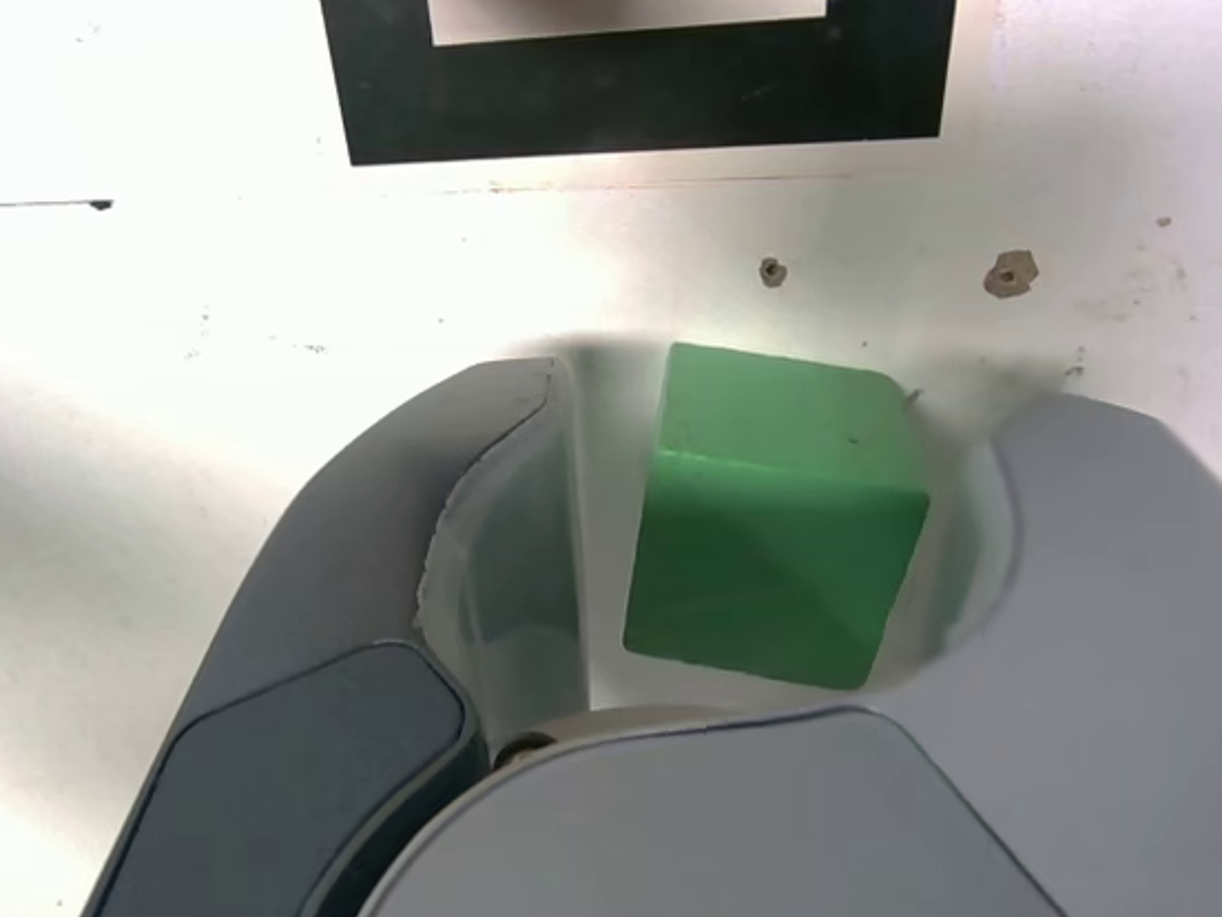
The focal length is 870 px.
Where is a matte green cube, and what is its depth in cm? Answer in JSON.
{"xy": [789, 499], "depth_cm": 12.0}
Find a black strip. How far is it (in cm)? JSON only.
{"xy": [853, 74], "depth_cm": 13.2}
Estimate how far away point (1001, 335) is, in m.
0.147
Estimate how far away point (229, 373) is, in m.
0.178
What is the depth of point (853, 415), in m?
0.136
